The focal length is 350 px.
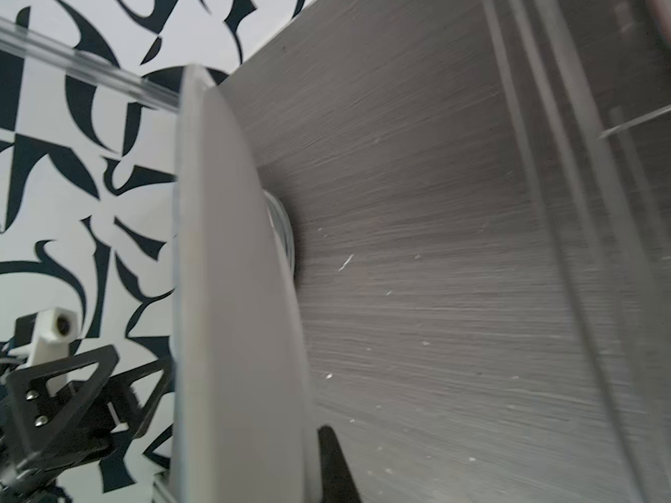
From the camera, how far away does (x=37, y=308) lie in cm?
53.4

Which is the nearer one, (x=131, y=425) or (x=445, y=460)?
(x=445, y=460)

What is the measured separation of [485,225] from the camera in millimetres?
284

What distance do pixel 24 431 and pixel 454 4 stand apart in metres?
0.48

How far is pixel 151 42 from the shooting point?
56.3cm

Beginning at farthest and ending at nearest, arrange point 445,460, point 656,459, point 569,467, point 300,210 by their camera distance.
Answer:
point 300,210
point 445,460
point 569,467
point 656,459

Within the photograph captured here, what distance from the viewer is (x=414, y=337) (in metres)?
0.32

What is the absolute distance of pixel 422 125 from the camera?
33.0cm

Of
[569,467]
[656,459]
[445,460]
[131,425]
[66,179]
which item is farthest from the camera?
[66,179]

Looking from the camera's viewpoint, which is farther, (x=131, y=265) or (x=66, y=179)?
(x=131, y=265)

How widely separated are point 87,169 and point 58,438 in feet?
1.76

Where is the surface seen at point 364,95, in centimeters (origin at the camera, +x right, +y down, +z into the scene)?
(2.9, -16.0, 38.1)

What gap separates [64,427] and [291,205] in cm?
31.2

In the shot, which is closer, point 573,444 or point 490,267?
point 573,444

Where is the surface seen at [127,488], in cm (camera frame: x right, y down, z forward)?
(-40.2, 42.8, 62.2)

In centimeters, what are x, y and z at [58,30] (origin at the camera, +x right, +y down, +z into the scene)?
(-46.9, -35.3, 52.6)

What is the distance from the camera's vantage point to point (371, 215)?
36.0 cm

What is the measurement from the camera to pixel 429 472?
29.5cm

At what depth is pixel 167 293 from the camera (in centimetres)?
70.2

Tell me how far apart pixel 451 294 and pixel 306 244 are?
0.19 m

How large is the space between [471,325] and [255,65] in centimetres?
48.5

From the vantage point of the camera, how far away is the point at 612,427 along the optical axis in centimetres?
22.5

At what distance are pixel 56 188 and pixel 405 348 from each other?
2.109ft
